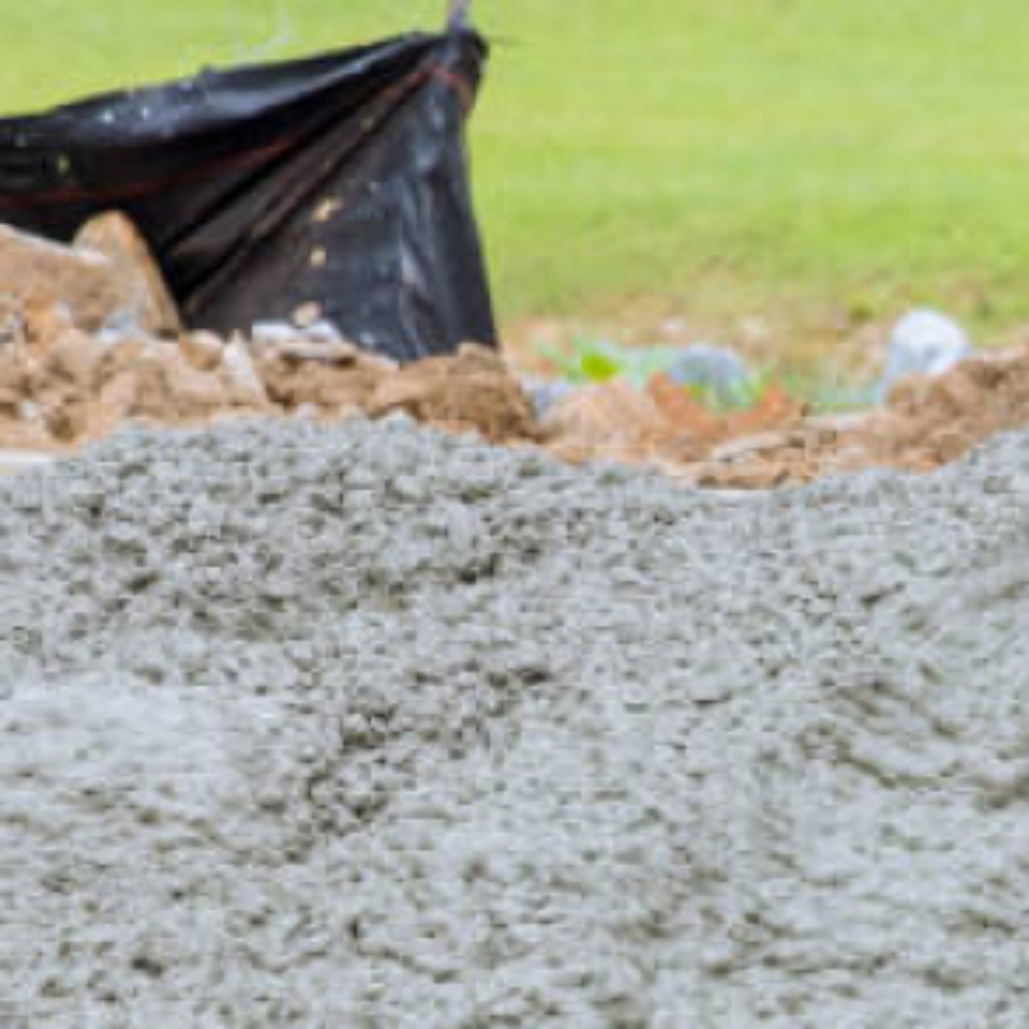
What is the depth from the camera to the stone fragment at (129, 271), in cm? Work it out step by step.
Edge pixels: (93, 216), (180, 332)
True size parallel to the image plane ≈ 29.4 cm
Apparent size = sqrt((180 - 93)^2 + (332 - 216)^2) = 145 px
Focal length ≈ 5980 px
Depth = focal length * true size / apparent size = 5980 * 29.4 / 145 = 1212.5 cm
